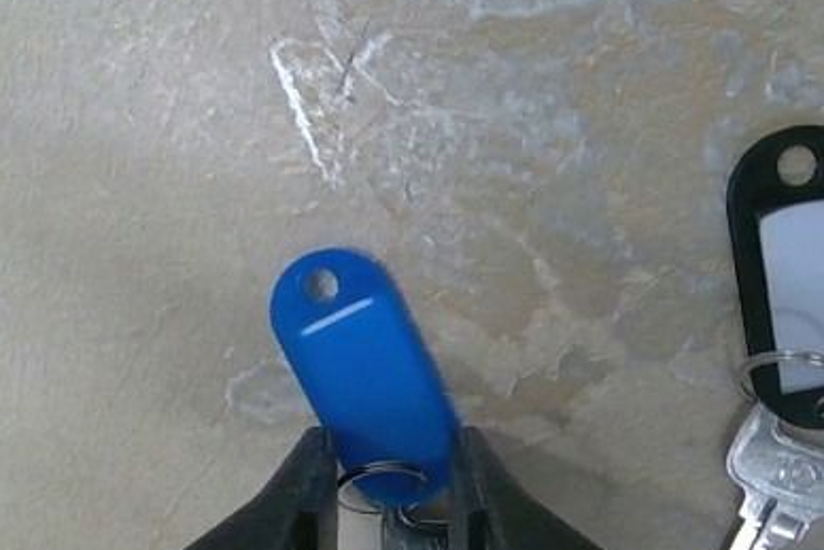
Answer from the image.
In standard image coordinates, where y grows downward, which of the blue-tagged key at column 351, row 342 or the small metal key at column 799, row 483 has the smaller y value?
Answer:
the blue-tagged key
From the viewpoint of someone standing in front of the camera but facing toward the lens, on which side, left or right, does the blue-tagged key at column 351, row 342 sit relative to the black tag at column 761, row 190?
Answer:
right
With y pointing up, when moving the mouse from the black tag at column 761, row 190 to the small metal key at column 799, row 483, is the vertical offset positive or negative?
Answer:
negative
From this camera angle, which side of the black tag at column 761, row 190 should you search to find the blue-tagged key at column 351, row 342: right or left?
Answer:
left
